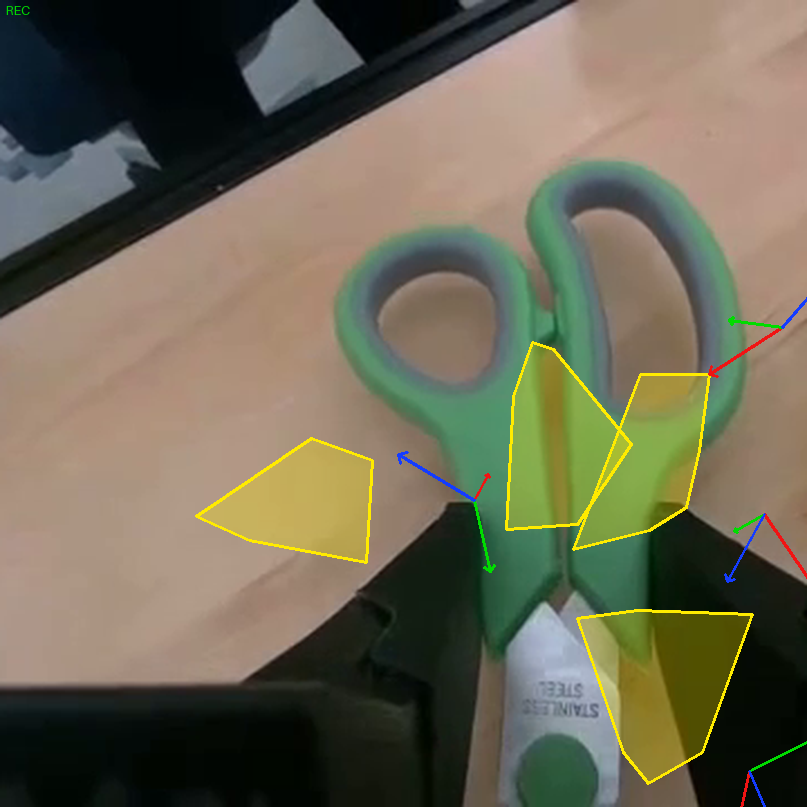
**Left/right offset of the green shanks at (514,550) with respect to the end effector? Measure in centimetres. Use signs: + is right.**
-0.9

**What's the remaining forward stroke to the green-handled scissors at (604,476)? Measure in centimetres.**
1.2

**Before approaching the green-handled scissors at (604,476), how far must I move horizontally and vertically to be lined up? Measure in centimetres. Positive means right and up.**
[0.6, 0.3]

